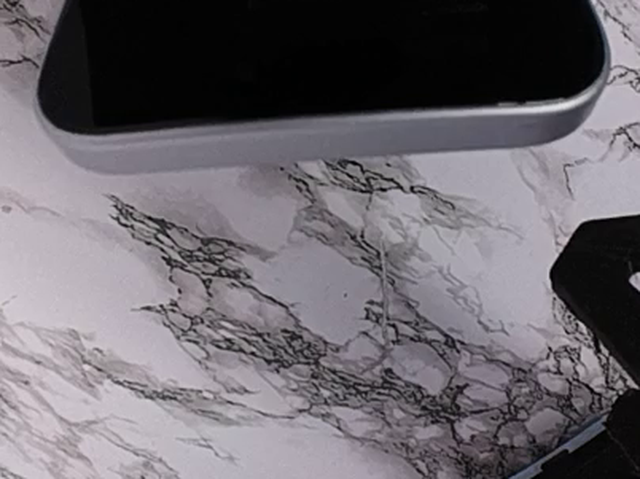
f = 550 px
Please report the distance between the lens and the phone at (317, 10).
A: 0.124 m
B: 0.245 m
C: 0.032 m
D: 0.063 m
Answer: D
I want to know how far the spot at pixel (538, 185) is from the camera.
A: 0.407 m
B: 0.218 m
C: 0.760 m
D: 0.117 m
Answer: B
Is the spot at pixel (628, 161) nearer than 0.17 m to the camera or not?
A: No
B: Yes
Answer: A
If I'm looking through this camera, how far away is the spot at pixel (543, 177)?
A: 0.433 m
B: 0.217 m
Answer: B
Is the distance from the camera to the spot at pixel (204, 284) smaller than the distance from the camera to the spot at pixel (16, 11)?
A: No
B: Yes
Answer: A
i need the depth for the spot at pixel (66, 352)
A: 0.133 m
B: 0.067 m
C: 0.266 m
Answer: C
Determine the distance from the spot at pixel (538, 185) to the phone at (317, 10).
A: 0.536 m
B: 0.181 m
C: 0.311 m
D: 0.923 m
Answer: B
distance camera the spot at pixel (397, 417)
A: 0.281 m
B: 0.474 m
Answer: A
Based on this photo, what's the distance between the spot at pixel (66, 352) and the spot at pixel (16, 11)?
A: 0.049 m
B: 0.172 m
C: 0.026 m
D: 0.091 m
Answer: B
